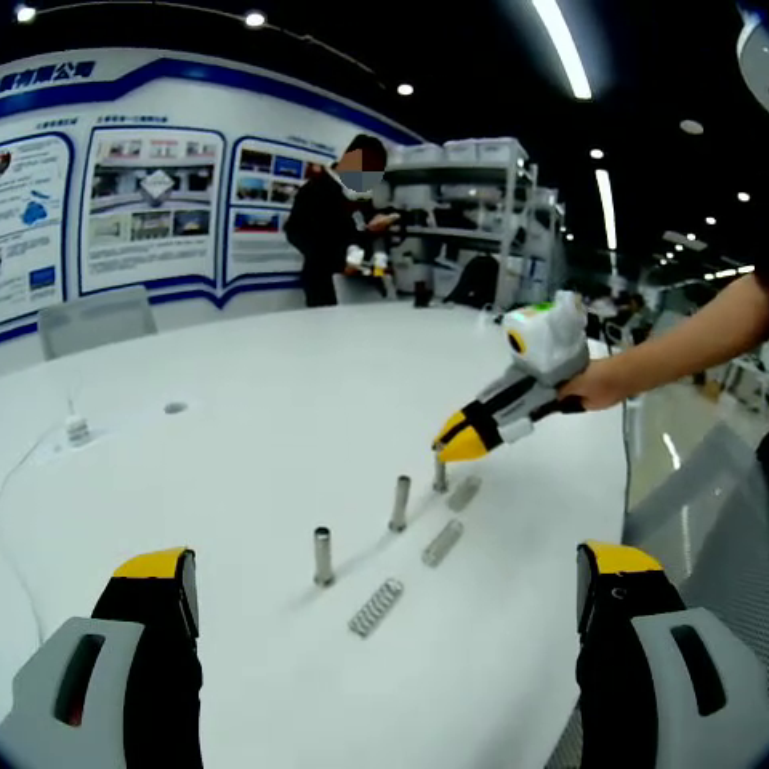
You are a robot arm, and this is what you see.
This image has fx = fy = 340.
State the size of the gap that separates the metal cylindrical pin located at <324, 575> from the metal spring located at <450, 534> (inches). 3 inches
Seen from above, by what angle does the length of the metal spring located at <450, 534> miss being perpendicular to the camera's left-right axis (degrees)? 37°
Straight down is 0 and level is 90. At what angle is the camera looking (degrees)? 68°
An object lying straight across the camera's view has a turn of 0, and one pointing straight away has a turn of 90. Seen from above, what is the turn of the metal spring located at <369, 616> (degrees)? 55°
